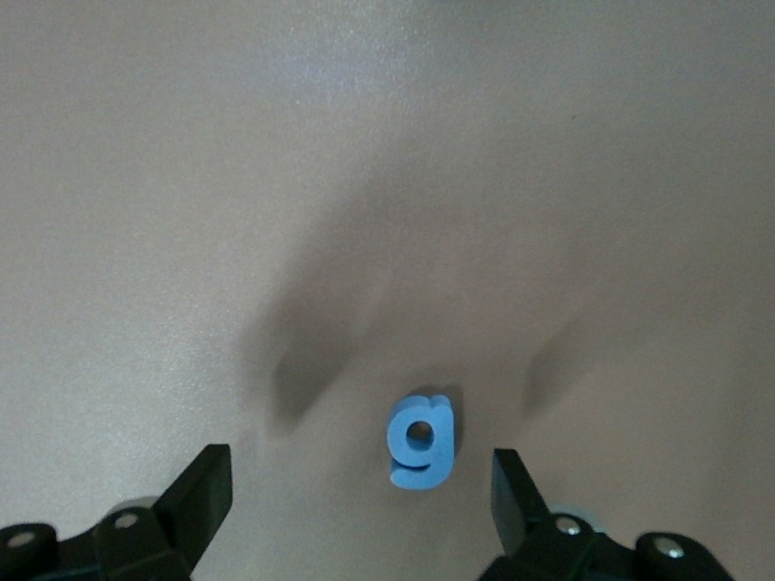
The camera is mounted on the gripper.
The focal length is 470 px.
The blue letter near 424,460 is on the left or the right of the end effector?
Right, as far as I can tell.

